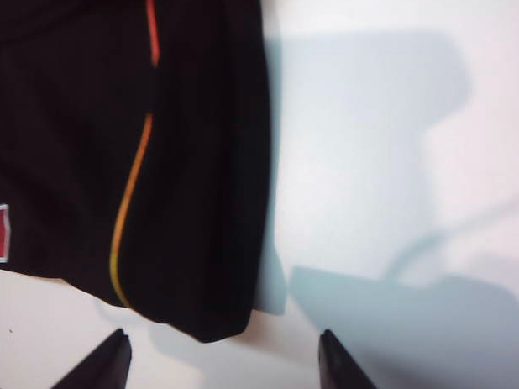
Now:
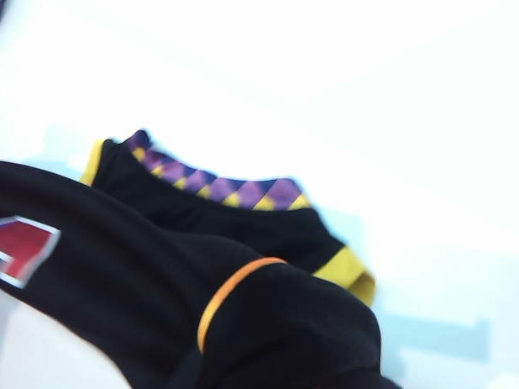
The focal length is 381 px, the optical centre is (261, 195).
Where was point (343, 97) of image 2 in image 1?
out of view
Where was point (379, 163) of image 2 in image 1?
out of view
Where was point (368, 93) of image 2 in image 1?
out of view
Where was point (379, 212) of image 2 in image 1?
out of view
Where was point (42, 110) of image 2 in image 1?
out of view
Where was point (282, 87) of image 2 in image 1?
out of view
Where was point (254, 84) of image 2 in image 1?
out of view
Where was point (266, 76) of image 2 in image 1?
out of view
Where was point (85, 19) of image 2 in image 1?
out of view
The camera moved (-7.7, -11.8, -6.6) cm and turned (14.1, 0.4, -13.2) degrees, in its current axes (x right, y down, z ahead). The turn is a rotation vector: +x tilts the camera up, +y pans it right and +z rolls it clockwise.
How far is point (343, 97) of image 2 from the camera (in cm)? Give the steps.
Same point in image 1: out of view, so can't triangulate
Estimated depth ≈ 26.8 cm
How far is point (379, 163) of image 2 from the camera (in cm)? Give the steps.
Same point in image 1: out of view, so can't triangulate
Estimated depth ≈ 24.6 cm
